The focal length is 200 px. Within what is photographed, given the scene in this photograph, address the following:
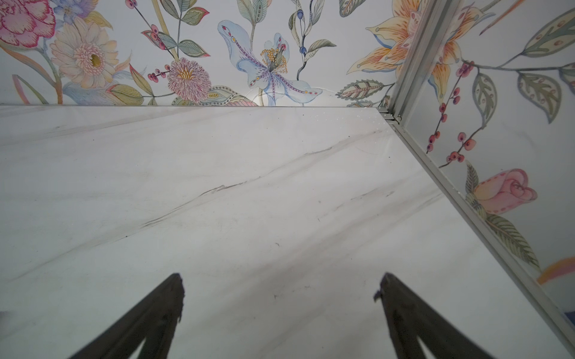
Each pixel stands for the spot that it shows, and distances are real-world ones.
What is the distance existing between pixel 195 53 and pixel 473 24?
0.477m

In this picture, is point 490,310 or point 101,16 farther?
point 101,16

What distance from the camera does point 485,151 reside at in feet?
0.943

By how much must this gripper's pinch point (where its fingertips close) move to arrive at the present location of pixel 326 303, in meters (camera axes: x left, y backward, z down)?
(-0.039, -0.074, 0.055)

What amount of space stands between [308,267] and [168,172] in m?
0.216

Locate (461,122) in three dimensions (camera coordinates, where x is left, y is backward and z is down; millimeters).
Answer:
(-290, -322, -71)

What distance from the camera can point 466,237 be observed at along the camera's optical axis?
215mm

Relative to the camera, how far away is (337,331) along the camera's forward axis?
0.156 metres

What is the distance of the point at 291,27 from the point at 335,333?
0.441 metres

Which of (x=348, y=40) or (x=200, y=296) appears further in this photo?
(x=348, y=40)

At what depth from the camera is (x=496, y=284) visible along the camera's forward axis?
0.182m

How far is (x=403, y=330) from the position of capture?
0.264 ft

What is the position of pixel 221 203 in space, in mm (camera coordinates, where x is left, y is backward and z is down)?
(71, -241, 38)

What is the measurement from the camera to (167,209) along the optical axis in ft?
0.765

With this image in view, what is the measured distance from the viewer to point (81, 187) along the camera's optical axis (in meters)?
0.254

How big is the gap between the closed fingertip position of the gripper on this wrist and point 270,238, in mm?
117

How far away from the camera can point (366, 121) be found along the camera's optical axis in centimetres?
38.8

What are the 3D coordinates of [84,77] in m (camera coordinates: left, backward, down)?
(0.415, -0.424, -0.183)

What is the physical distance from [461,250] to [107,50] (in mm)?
637

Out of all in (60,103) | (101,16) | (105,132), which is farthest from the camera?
(60,103)

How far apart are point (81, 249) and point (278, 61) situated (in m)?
0.412

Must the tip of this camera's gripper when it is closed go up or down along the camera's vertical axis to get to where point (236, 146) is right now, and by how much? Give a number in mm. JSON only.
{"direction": "up", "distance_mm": 85}

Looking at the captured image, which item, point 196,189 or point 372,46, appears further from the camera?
point 372,46

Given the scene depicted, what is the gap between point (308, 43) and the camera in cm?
40.3

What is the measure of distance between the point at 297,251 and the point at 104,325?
0.532 feet

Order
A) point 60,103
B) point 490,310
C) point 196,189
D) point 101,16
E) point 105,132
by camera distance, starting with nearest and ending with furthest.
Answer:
point 490,310 < point 196,189 < point 105,132 < point 101,16 < point 60,103

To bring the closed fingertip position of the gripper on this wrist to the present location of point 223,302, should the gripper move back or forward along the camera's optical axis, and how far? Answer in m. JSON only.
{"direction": "forward", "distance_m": 0.073}
